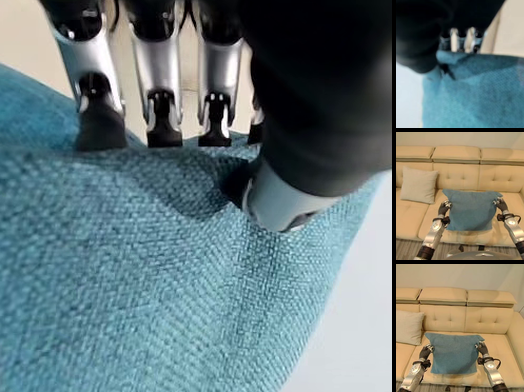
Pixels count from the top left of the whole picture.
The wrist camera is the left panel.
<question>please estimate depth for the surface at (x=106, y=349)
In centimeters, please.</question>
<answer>It's roughly 9.4 centimeters from the lens.</answer>
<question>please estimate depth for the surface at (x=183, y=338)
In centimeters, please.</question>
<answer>It's roughly 10.7 centimeters from the lens.</answer>
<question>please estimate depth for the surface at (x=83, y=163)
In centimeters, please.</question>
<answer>It's roughly 8.9 centimeters from the lens.</answer>
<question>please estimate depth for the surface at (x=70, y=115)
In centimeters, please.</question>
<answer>It's roughly 11.9 centimeters from the lens.</answer>
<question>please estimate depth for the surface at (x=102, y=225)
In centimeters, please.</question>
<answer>It's roughly 9.3 centimeters from the lens.</answer>
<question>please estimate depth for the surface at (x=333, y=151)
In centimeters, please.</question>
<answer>It's roughly 6.4 centimeters from the lens.</answer>
